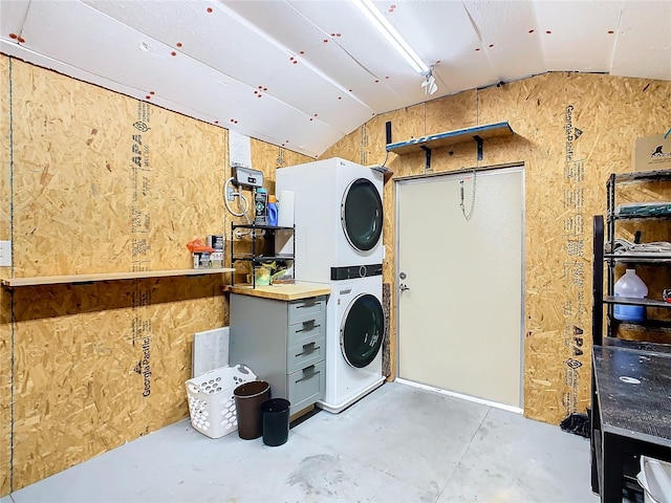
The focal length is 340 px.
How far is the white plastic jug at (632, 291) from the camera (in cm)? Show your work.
Edges: (631, 268), (629, 322)
Actual size ≈ 34.5 cm
Size in the image = √((631 - 629)² + (322 - 268)²) = 54 px
Depth = focal length · actual size / size in the image = 340 · 34.5 / 54 = 217.2 cm
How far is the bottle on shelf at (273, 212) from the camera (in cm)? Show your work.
Edges: (273, 194), (273, 226)
Actual size ≈ 26.8 cm
Size in the image = 226 - 194 = 32 px
Depth = focal length · actual size / size in the image = 340 · 26.8 / 32 = 284.8 cm
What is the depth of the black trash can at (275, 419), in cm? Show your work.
Edges: (275, 398), (275, 447)
Actual size ≈ 32.3 cm
Size in the image = 447 - 398 = 49 px
Depth = focal length · actual size / size in the image = 340 · 32.3 / 49 = 224.1 cm
